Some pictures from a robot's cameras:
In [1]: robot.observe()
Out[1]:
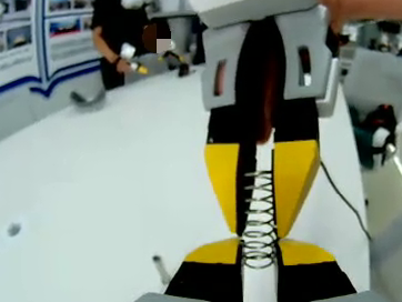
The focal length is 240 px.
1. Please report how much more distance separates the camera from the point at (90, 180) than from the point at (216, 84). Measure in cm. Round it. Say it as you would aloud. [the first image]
thirty-seven centimetres
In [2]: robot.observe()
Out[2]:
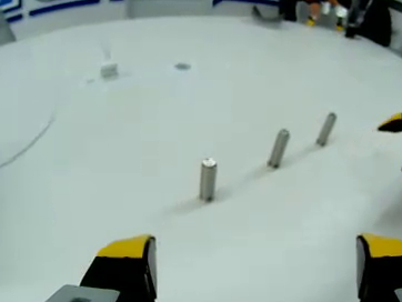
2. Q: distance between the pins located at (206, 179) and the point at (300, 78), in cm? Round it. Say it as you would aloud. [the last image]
forty-four centimetres
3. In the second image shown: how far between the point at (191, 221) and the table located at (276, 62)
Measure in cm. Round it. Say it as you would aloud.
fifty-two centimetres
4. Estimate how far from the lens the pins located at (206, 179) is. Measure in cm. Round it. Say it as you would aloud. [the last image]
twenty-three centimetres
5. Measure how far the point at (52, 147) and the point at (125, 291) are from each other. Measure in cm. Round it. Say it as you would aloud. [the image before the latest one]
fifty-six centimetres
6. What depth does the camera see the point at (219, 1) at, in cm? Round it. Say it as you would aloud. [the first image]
eleven centimetres
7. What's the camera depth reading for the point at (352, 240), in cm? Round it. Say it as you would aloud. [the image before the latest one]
thirty centimetres
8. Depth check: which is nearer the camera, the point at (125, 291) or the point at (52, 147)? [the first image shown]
the point at (125, 291)
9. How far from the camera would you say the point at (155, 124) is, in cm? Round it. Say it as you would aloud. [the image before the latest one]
seventy-six centimetres
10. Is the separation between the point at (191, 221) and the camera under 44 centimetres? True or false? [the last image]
true
